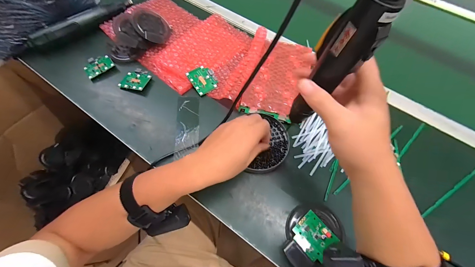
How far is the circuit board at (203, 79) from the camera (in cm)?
44.0
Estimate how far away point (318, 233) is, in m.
0.305
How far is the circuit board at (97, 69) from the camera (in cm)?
45.1
